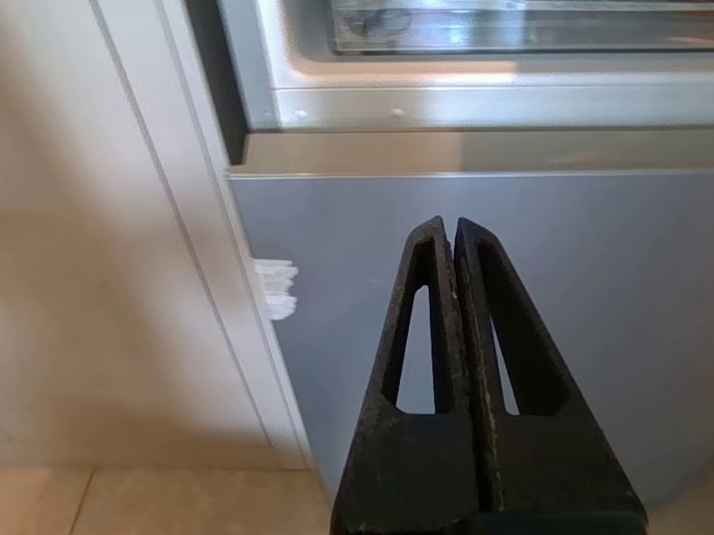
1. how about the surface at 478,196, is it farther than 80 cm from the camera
nope
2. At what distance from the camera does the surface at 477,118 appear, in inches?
19.6 in
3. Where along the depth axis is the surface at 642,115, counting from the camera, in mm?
486 mm
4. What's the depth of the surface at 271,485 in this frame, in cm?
111.7 cm
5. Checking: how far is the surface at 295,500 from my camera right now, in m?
1.094 m
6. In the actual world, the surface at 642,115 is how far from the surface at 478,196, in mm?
163 mm
